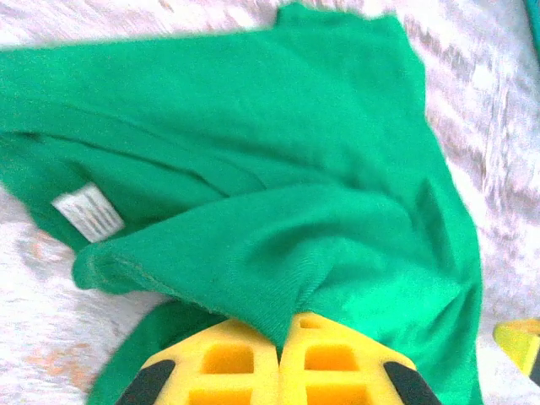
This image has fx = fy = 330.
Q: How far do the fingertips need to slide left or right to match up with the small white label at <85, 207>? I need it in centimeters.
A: Left by 10.3cm.
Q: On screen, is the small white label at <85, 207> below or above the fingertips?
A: Above.
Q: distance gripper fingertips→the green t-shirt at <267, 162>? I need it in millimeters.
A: 146mm.
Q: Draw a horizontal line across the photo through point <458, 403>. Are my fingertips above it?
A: Yes.
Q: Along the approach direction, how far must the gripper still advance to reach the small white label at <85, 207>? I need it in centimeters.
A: 8.7cm.
